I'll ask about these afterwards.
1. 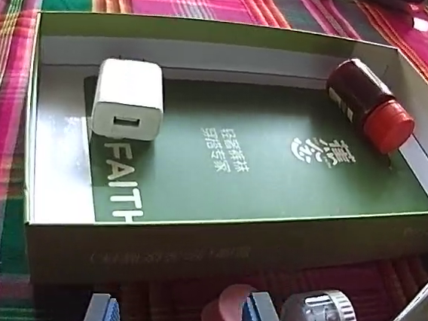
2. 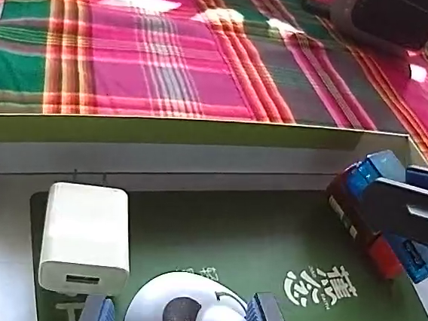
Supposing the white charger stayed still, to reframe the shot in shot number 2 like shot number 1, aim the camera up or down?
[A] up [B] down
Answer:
[B]
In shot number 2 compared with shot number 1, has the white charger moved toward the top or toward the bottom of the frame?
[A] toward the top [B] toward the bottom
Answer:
[B]
